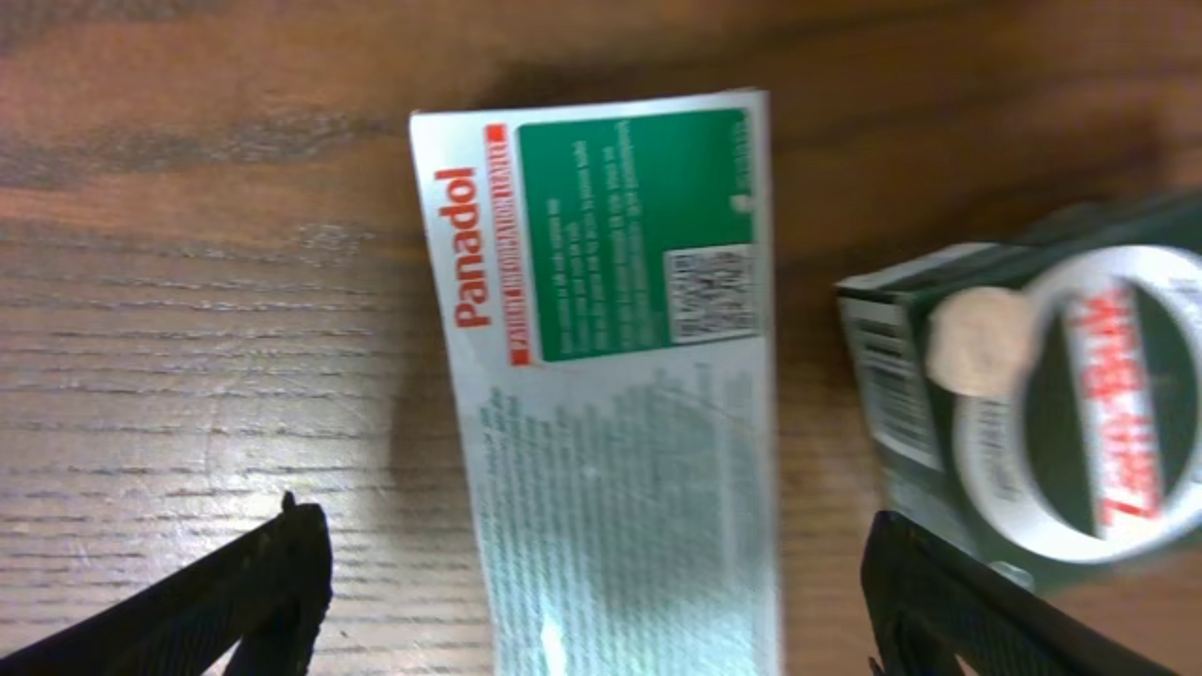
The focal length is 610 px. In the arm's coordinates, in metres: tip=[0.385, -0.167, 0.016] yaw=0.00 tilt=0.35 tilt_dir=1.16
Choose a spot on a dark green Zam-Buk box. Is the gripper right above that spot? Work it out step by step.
Dark green Zam-Buk box: pixel (1041, 442)
Where the gripper would land: (594, 558)
Gap right in the image ≈ 0.075 m
Gap up in the image ≈ 0.017 m
Image right, in the arm's axes = (cos(yaw), sin(yaw)) = (cos(0.00), sin(0.00)) = (1.000, 0.000)
Image up, in the arm's axes = (-sin(yaw), cos(yaw)) = (0.000, 1.000)
Move = gap right * image right + gap up * image up = 0.075 * (1.000, 0.000) + 0.017 * (0.000, 1.000) = (0.075, 0.017) m
Goal = tip + move = (0.385, -0.167) + (0.075, 0.017) = (0.460, -0.150) m
Distance to move = sqrt(0.075^2 + 0.017^2) = 0.077 m
Lined up (within 0.02 m)? 0.077 >= 0.02, so no
